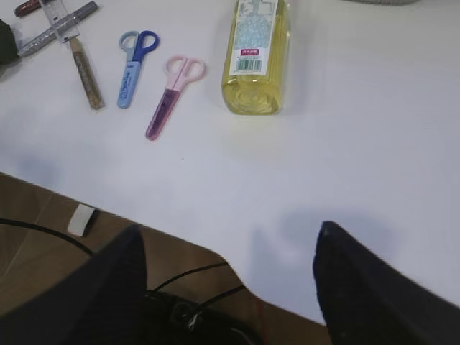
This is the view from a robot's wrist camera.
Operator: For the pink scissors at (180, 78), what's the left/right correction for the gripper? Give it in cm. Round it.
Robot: Left: 5 centimetres
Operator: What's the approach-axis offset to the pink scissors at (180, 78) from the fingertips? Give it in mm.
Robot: Approx. 334 millimetres
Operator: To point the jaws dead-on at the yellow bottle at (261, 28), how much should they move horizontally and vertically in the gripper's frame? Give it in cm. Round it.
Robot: Right: 4 centimetres, up: 4 centimetres
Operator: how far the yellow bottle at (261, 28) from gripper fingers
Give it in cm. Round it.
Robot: Approx. 30 centimetres
